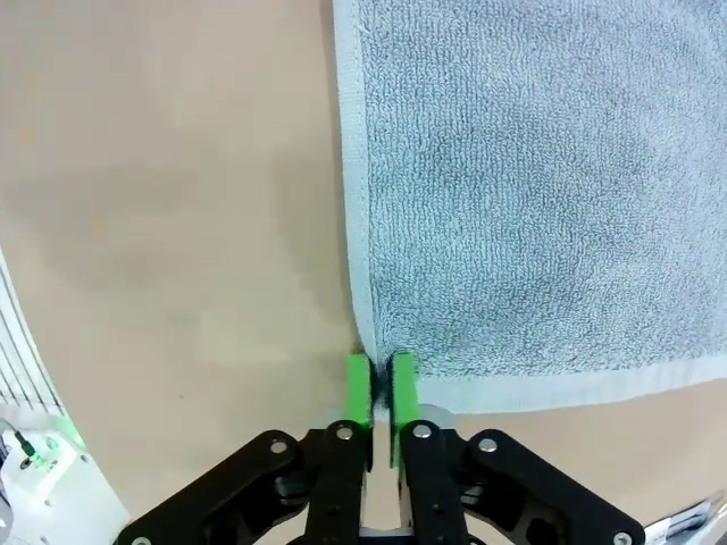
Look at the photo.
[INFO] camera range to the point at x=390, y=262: 0.138 meters.
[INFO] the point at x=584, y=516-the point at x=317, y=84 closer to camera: The point at x=584, y=516.
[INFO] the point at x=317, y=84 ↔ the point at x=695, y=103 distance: 0.140 meters.
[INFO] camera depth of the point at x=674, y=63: 0.103 meters.
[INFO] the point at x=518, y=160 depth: 0.122 meters.
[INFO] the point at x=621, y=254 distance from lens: 0.135 meters.
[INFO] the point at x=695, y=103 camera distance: 0.108 meters.
